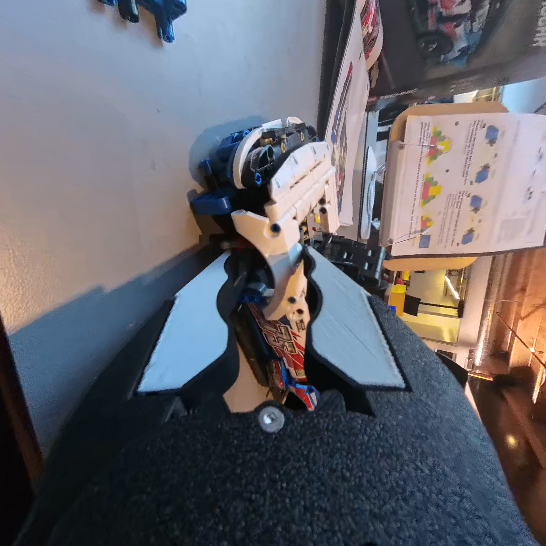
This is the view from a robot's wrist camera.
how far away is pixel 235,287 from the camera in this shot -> 13.0 cm.
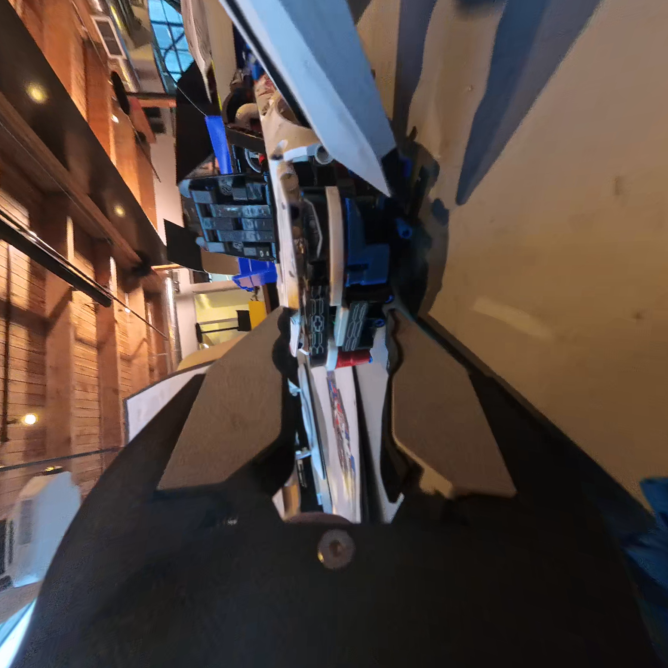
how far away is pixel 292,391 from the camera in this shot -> 68.5 cm.
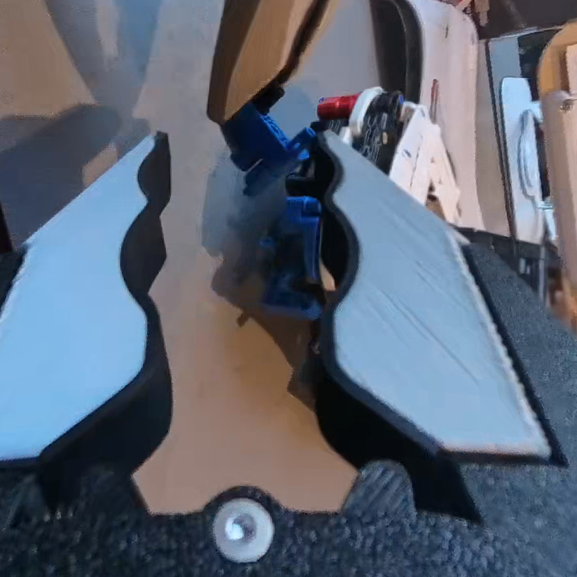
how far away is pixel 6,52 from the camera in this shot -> 14.1 cm.
